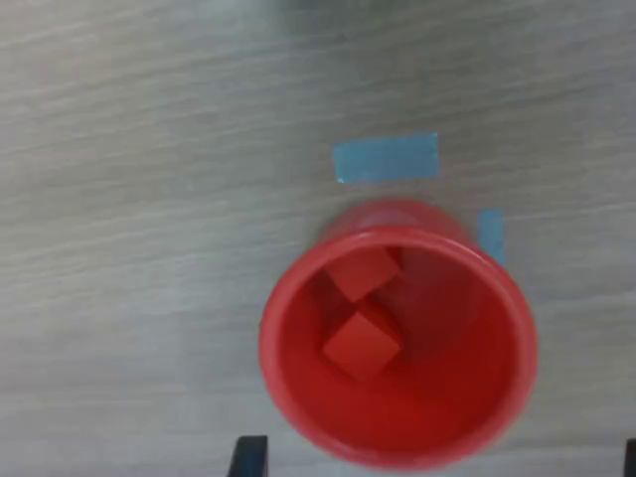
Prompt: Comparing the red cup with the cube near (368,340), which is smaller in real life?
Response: the cube

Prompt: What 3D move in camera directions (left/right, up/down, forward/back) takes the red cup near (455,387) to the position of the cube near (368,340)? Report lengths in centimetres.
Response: 3.4 centimeters to the left, 1.6 centimeters up and 1.4 centimeters forward

